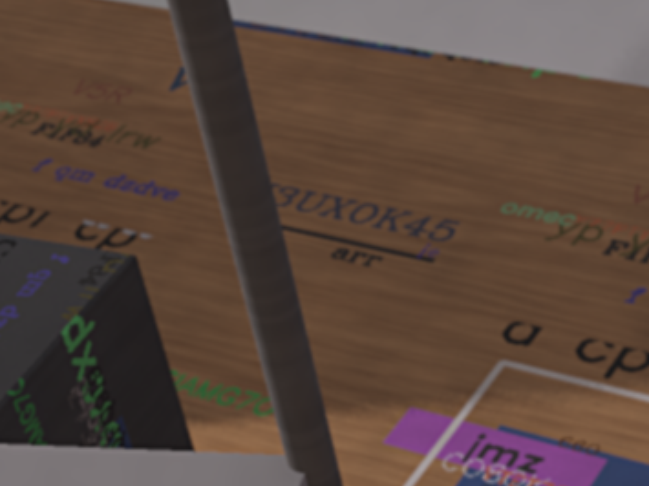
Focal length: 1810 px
distance camera to pixel (638, 218) (centimeters) ... 71
distance between pixel (251, 154) and pixel (192, 399) (centimeters) ... 42
pixel (344, 278) depth estimate (centimeters) ... 71
pixel (251, 154) distance from lens (centimeters) ... 26
